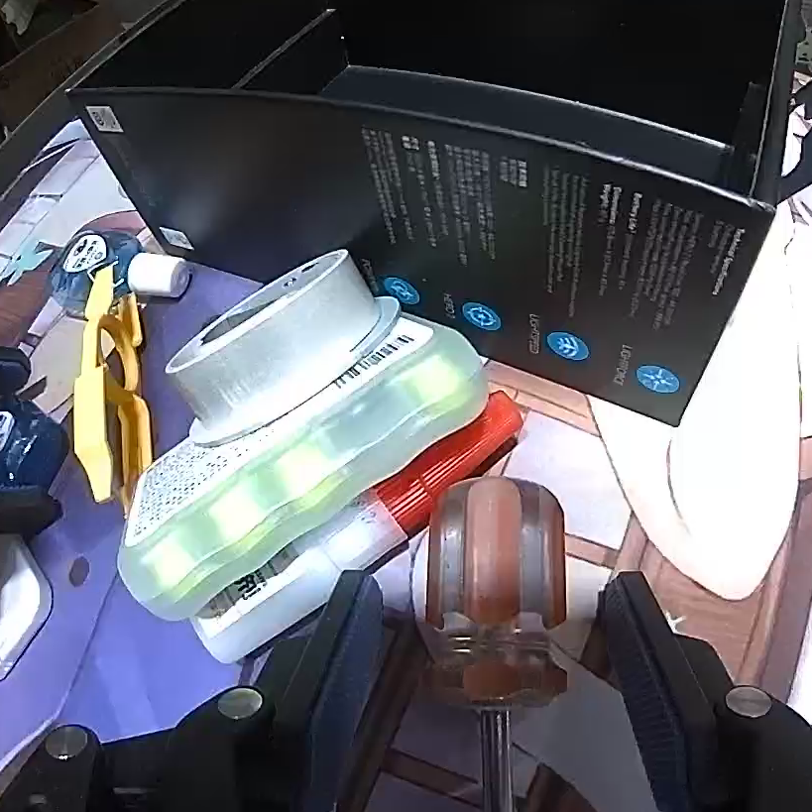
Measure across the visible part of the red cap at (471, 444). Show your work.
Physical span ~ 3.4 cm
Endpoints: (390, 514), (517, 406)
Apparent span = sqrt((517 - 390)**2 + (514 - 406)**2) = 167 px
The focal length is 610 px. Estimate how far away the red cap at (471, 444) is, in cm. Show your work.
Distance = focal length * physical span / apparent span = 610 * 3.4 / 167 = 12.4 cm
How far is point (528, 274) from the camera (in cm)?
11.7
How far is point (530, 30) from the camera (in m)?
0.175
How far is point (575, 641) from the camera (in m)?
0.125
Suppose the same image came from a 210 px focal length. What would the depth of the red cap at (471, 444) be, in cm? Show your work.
Distance = focal length * physical span / apparent span = 210 * 3.4 / 167 = 4.3 cm
